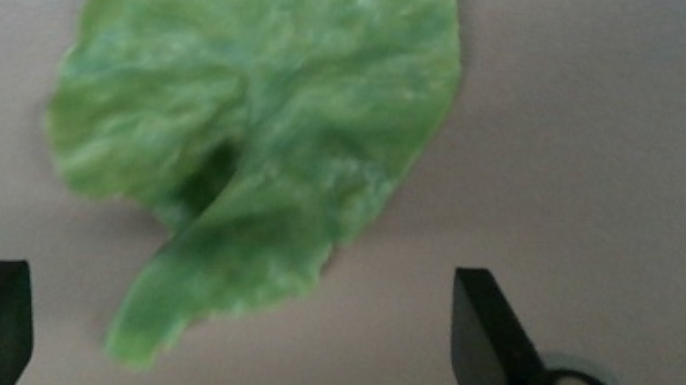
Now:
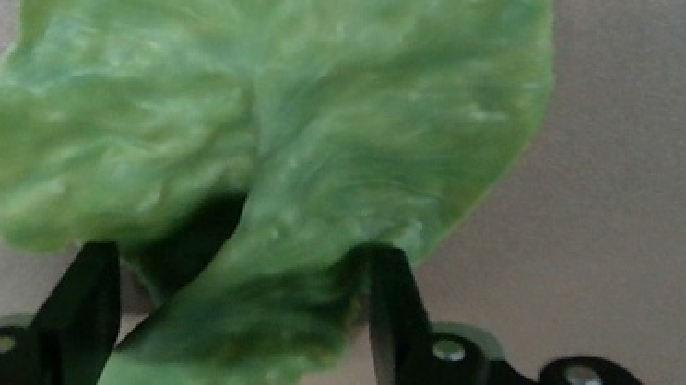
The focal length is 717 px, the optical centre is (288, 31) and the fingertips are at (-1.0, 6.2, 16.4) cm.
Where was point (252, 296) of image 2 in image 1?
[245, 227]
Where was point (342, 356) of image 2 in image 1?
[312, 282]
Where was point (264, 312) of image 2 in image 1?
[254, 240]
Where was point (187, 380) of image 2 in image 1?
[196, 290]
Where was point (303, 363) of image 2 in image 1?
[282, 284]
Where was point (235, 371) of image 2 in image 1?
[231, 284]
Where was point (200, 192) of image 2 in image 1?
[208, 153]
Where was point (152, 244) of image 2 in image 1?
[173, 187]
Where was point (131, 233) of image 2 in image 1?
[155, 185]
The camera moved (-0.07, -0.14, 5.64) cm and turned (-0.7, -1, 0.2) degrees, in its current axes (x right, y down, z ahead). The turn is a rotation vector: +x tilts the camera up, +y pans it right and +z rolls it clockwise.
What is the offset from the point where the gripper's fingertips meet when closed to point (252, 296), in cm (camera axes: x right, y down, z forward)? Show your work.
Match in image 1: (245, 227)
Lens distortion: small
Without the rotation = (245, 227) rotated by (0.7, 1, -0.2) degrees = (258, 218)
Shift in y = 218 - 296 = -78 px
Pixels from centre = 218 - 31 = 187 px
Depth = (focal length · move down - pixels from centre · move ahead) / shift = (717 · (-0.14) - 187 · 5.64) / (-78) = (-100.38 - 1054.68) / (-78) = -1155.06 / (-78) = 14.8 cm
Right of the camera = (x - centre x) · depth / focal length = (252 - 288) · 14.8 / 717 = -0.7 cm
Down from the camera = (y - centre y) · depth / focal length = (296 - 31) · 14.8 / 717 = 5.5 cm
From the fingertips = (right, down, depth) - fingertips = (-0.7, 5.5, 14.8) - (-1.0, 6.2, 16.4) = (0.3, -0.7, -1.6) cm
Between the fingers? yes
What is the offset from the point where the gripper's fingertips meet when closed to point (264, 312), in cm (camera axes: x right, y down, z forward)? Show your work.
Match in image 1: (254, 240)
Lens distortion: small
Without the rotation = (254, 240) rotated by (0.7, 1, -0.2) degrees = (267, 230)
Shift in y = 230 - 312 = -82 px
Pixels from centre = 230 - 31 = 199 px
Depth = (focal length · move down - pixels from centre · move ahead) / shift = (717 · (-0.14) - 199 · 5.64) / (-82) = (-100.38 - 1122.36) / (-82) = -1222.74 / (-82) = 14.9 cm
Right of the camera = (x - centre x) · depth / focal length = (264 - 288) · 14.9 / 717 = -0.5 cm
Down from the camera = (y - centre y) · depth / focal length = (312 - 31) · 14.9 / 717 = 5.8 cm
From the fingertips = (right, down, depth) - fingertips = (-0.5, 5.8, 14.9) - (-1.0, 6.2, 16.4) = (0.5, -0.4, -1.5) cm
Between the fingers? yes
